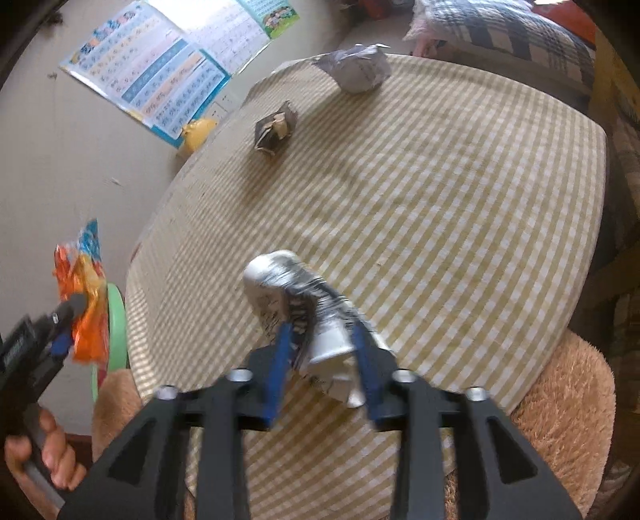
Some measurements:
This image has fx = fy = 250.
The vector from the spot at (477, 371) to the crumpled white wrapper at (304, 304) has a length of 9.9 cm.
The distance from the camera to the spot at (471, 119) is 14.6 cm.
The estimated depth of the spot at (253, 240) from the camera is 21.1 cm.
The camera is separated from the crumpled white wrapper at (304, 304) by 11.4 cm.
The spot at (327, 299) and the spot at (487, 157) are 15.2 cm apart.
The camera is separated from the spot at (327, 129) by 21.7 cm.
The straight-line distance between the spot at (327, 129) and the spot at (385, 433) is 25.6 cm.
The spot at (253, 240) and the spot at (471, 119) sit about 21.8 cm from each other.
